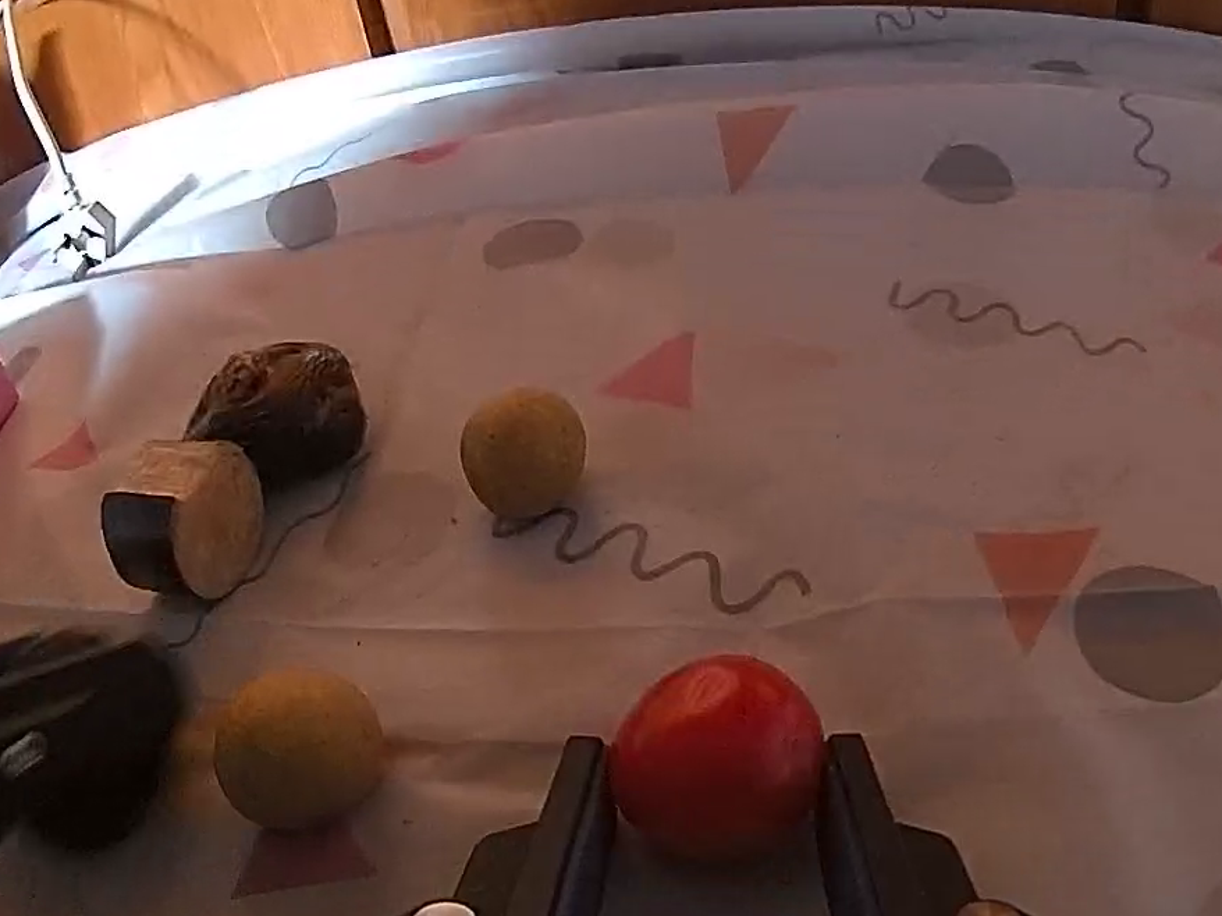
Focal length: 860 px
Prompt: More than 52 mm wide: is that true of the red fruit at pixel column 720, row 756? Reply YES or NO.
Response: NO

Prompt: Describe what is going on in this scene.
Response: A gripper's two dark jaws are on either side of a shiny red round object, on a pale sheet printed with triangles, rounded blobs and squiggly lines. Two dull yellow balls, a cut wooden piece with a black patch, a rough brown lump and a dark object lie to the left. Wooden panelling and a white cable are visible at the top left.

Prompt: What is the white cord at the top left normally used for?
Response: Most likely carrying power or a signal.

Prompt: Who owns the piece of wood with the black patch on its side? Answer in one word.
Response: Unknown

